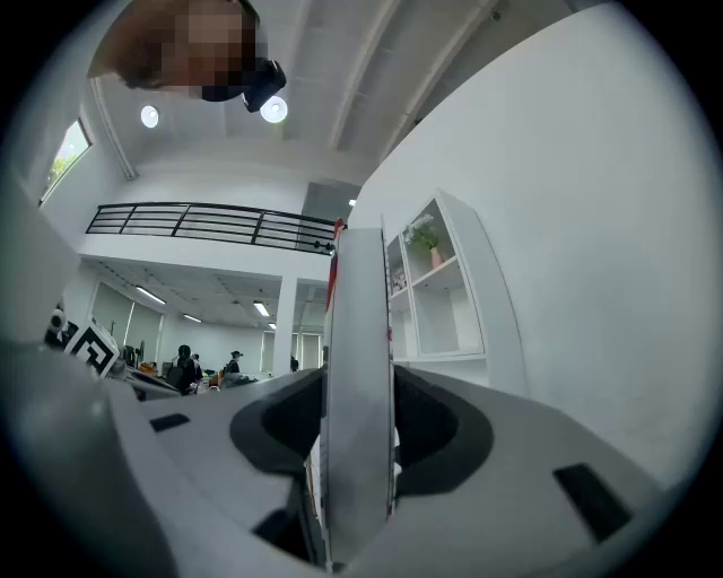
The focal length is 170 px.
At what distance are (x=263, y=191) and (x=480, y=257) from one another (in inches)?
158.47

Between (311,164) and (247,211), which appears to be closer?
(247,211)

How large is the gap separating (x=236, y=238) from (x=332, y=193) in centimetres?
246.4

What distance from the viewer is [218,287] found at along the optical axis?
279.5cm

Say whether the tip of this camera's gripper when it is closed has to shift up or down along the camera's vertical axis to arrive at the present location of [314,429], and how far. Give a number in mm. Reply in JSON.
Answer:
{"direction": "down", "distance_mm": 35}

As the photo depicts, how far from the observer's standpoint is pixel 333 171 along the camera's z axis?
359.2cm

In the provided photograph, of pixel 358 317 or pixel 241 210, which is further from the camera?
pixel 241 210

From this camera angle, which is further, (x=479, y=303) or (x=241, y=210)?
(x=241, y=210)

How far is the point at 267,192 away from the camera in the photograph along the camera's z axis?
307.8 cm

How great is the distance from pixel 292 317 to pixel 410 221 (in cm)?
188.5

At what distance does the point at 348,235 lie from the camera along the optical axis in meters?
0.13

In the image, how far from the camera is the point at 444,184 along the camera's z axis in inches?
34.24

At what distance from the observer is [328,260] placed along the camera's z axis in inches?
103.55

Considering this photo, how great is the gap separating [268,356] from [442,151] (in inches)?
287.40

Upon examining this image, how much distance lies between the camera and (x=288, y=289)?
87.04 inches

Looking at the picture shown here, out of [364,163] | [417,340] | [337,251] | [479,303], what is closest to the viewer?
[337,251]

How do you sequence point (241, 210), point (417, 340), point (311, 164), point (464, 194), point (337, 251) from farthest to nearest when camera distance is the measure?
point (311, 164)
point (241, 210)
point (464, 194)
point (417, 340)
point (337, 251)

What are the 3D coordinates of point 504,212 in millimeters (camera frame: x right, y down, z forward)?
(584, -297, 540)

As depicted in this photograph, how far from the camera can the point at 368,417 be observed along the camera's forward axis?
3.36 inches

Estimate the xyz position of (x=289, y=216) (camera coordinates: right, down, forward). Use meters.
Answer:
(-1.300, -1.273, 2.858)

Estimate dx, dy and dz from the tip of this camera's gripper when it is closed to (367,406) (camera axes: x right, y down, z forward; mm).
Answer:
(11, 19, -18)

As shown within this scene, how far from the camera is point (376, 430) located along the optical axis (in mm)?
81

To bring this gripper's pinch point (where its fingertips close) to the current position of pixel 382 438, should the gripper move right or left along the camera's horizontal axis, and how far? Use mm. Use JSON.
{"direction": "right", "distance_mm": 19}

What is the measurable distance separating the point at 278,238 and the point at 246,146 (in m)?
2.89

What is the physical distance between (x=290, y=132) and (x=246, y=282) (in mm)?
3661

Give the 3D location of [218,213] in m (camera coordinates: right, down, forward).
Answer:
(-2.579, -1.303, 2.421)

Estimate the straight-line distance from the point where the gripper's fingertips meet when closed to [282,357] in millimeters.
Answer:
2154
